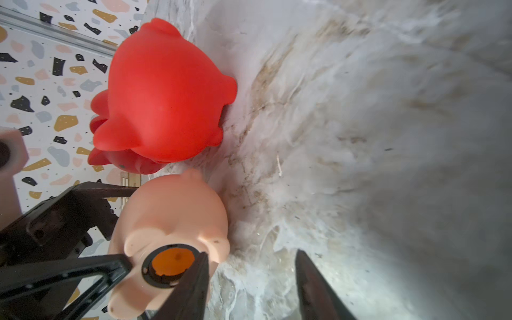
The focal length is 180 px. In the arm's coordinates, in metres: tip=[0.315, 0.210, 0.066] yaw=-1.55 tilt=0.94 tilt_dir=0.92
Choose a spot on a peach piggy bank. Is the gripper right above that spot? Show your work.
Peach piggy bank: at (171, 224)
Going straight down, the gripper lands at: (306, 237)
Gap right in the image ≈ -0.067 m
Gap up in the image ≈ 0.007 m
Image right, in the arm's axes = (cos(yaw), sin(yaw)) = (cos(-1.55), sin(-1.55)) = (0.021, -1.000)
Image up, in the arm's axes = (-sin(yaw), cos(yaw)) = (1.000, 0.021)
Move = gap right × image right + gap up × image up = -0.067 × (0.021, -1.000) + 0.007 × (1.000, 0.021) = (0.006, 0.067) m
Goal = tip + move = (0.315, 0.210) + (0.006, 0.067) = (0.321, 0.277) m
Length of the move = √(0.006² + 0.067²) = 0.067 m
Lined up (within 0.02 m)? 0.067 ≥ 0.02, so no
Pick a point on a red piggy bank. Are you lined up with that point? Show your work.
Red piggy bank: at (169, 94)
Going straight down, the gripper lands at: (306, 237)
Gap right in the image ≈ -0.073 m
Gap up in the image ≈ 0.100 m
Image right, in the arm's axes = (cos(yaw), sin(yaw)) = (cos(-1.55), sin(-1.55)) = (0.021, -1.000)
Image up, in the arm's axes = (-sin(yaw), cos(yaw)) = (1.000, 0.021)
Move = gap right × image right + gap up × image up = -0.073 × (0.021, -1.000) + 0.100 × (1.000, 0.021) = (0.098, 0.075) m
Goal = tip + move = (0.315, 0.210) + (0.098, 0.075) = (0.413, 0.285) m
Length of the move = √(0.098² + 0.075²) = 0.123 m
Lined up (within 0.02 m)? 0.123 ≥ 0.02, so no
